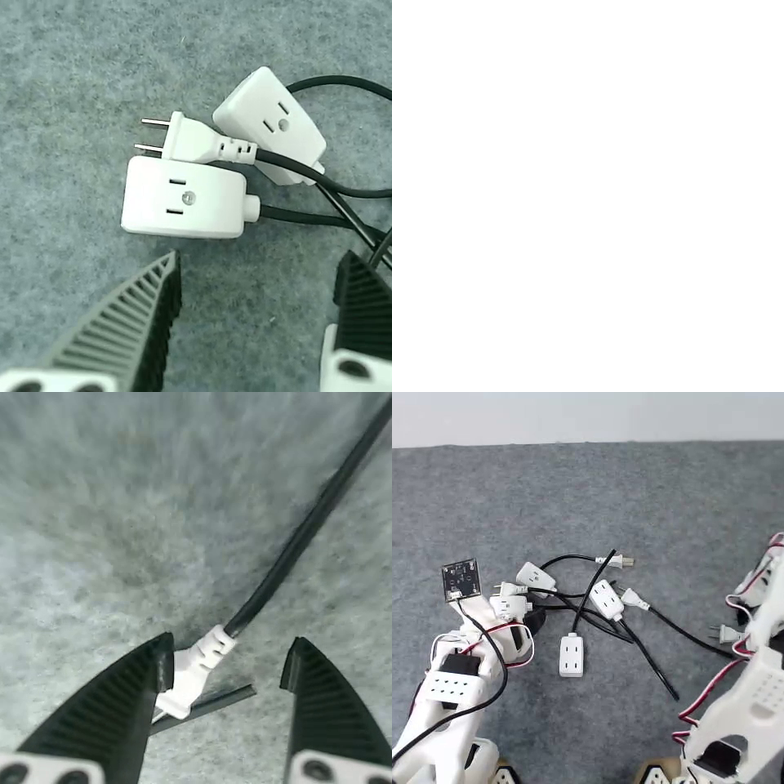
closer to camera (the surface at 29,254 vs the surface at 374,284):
the surface at 374,284
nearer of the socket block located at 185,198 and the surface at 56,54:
the socket block located at 185,198
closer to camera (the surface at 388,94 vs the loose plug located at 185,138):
the loose plug located at 185,138
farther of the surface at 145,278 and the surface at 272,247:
the surface at 272,247
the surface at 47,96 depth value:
169mm
